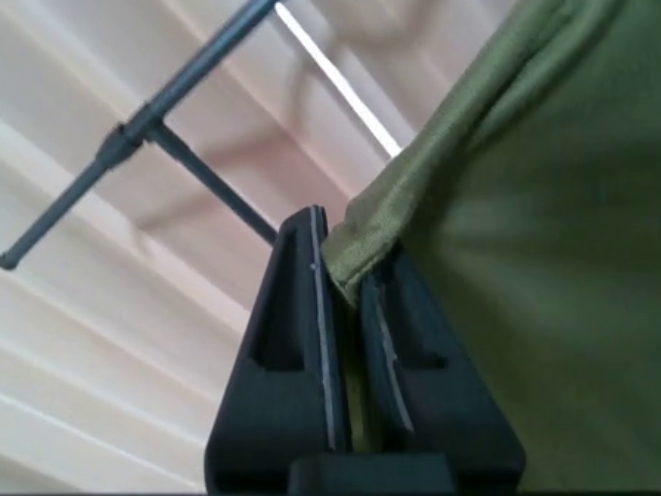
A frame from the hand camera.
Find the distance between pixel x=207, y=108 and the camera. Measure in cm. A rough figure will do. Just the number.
70
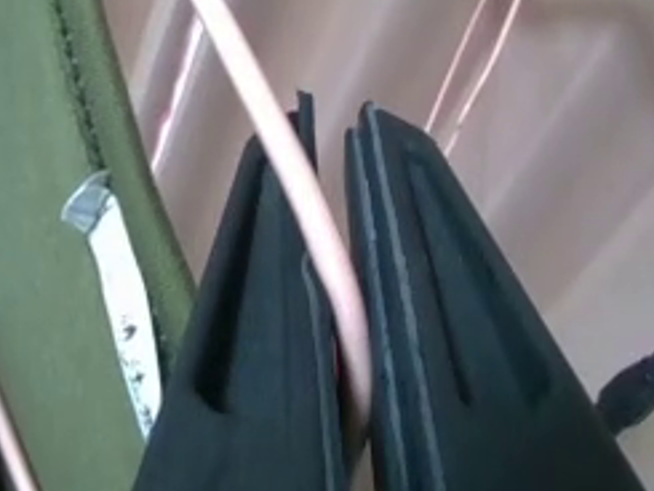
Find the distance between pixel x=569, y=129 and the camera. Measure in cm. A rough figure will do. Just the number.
81
